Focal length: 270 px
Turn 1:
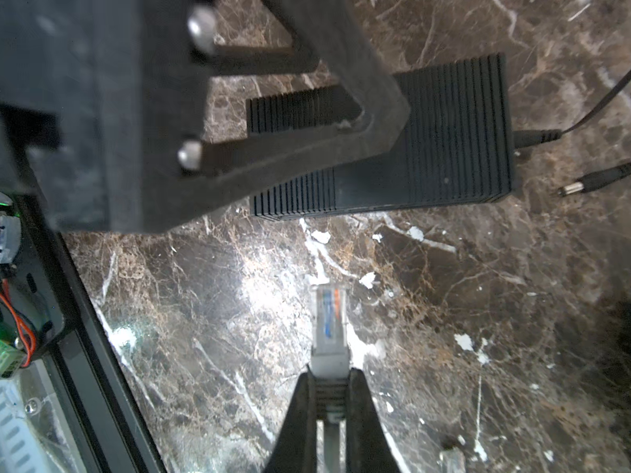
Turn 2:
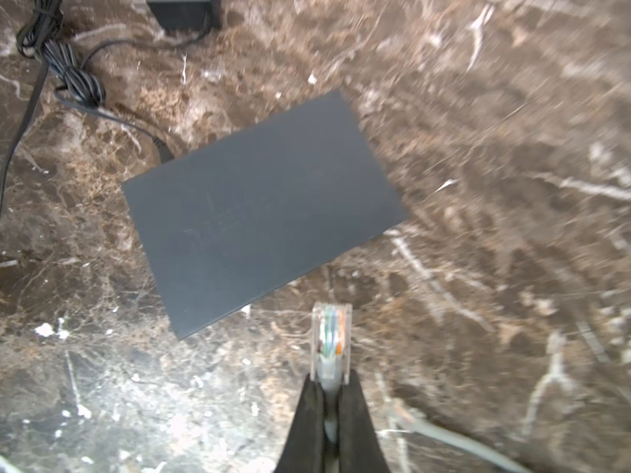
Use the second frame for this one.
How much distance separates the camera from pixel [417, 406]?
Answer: About 0.173 meters.
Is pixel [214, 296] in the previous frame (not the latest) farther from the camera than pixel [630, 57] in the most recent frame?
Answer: No.
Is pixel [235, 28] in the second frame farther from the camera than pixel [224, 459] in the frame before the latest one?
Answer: Yes.
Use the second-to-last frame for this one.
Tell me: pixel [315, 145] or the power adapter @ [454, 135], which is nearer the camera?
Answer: Pixel [315, 145].
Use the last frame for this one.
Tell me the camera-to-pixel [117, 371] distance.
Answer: About 0.180 meters.
